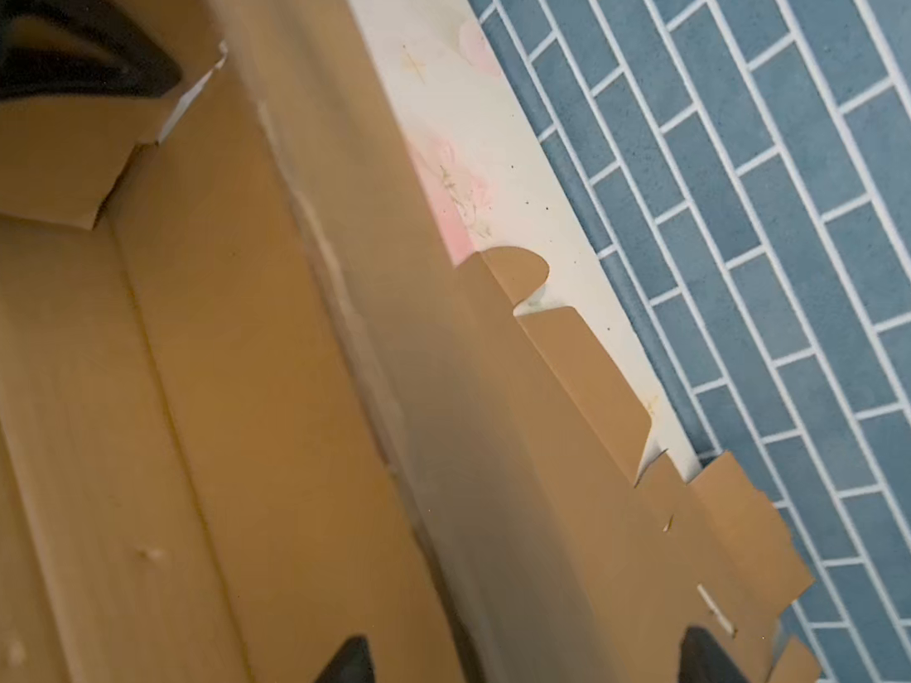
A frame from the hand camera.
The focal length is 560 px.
The fingertips would draw level with the box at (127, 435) after a forward move of 11.9 cm.
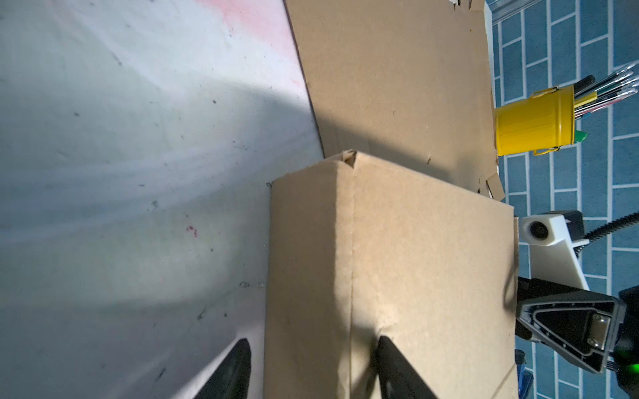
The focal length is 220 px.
The fingertips would draw level with the cardboard at (393, 259) after a forward move of 1.8 cm.
